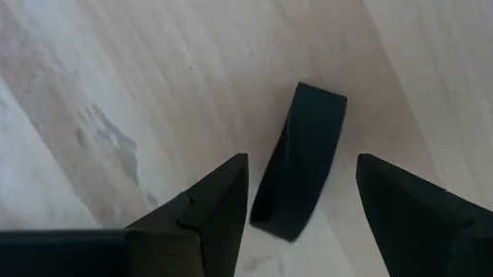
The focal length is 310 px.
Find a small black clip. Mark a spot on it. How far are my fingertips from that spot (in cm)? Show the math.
Where the fingertips would meet: pixel (304, 163), depth ≈ 11.0 cm
Small black clip: pixel (301, 161), depth ≈ 10.7 cm
Forward = object depth − fingertip depth = 10.7 − 11.0 = -0.3 cm
Right of the fingertips ≈ -0.1 cm
Down from the fingertips ≈ -0.1 cm
Straight-line distance = √(forward² + right² + down²) = √((-0.3)² + (-0.1)² + (-0.1)²) = 0.3 cm
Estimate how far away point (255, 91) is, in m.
0.11
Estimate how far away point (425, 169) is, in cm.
11.3
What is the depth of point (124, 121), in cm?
12.1
